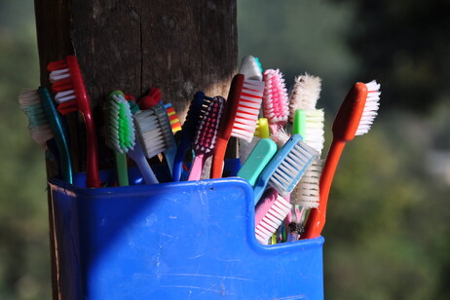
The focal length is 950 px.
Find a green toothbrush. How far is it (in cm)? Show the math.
Position in the image: (120, 132)
Opposite edges: (116, 90), (124, 185)
Span in pixels = √((124 − 116)² + (185 − 90)²) = 95 px
Actual span ≈ 4.7 cm
Depth = focal length × actual span / span in pixels = 950 × 4.7 / 95 = 47.0 cm
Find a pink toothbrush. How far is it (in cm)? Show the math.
Position in the image: (275, 99)
Opposite edges: (273, 69), (277, 131)
Span in pixels = √((277 − 273)² + (131 − 69)²) = 62 px
Actual span ≈ 3.3 cm
Depth = focal length × actual span / span in pixels = 950 × 3.3 / 62 = 50.6 cm
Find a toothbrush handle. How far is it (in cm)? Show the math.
Position in the image: (323, 191)
Opposite edges: (310, 238), (339, 139)
Span in pixels = √((339 − 310)² + (238 − 139)²) = 103 px
Actual span ≈ 5.3 cm
Depth = focal length × actual span / span in pixels = 950 × 5.3 / 103 = 48.9 cm
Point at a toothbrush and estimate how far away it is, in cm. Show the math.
Position in the image: (342, 133)
Opposite edges: (305, 237), (371, 81)
Span in pixels = √((371 − 305)² + (237 − 81)²) = 169 px
Actual span ≈ 8.6 cm
Depth = focal length × actual span / span in pixels = 950 × 8.6 / 169 = 48.3 cm
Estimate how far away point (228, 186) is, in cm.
45.7
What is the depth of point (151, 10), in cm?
50.8
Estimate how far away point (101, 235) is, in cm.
44.1
